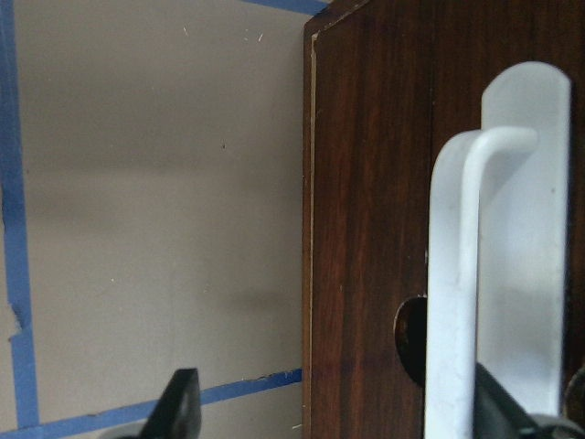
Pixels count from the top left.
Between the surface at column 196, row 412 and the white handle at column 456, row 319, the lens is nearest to the white handle at column 456, row 319.
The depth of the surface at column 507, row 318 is 14 cm.
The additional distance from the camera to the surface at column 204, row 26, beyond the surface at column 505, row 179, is 11 cm.
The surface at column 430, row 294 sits 13 cm from the camera.
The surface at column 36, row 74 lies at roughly 21 cm from the camera.
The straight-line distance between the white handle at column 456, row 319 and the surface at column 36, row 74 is 22 cm.
